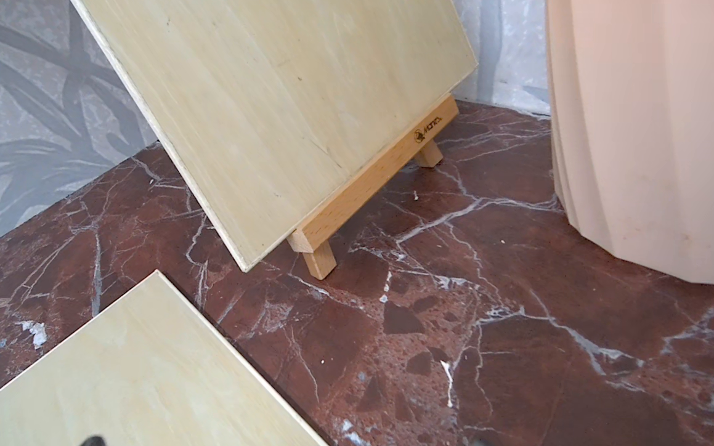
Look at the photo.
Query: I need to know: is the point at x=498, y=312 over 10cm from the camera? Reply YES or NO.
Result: YES
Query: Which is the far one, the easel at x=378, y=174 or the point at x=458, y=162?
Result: the point at x=458, y=162
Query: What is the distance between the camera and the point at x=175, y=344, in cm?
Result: 29.1cm
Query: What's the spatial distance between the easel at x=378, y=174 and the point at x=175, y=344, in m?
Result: 0.195m
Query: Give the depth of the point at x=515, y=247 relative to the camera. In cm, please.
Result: 32.3cm
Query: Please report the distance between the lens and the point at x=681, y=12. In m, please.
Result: 0.192m
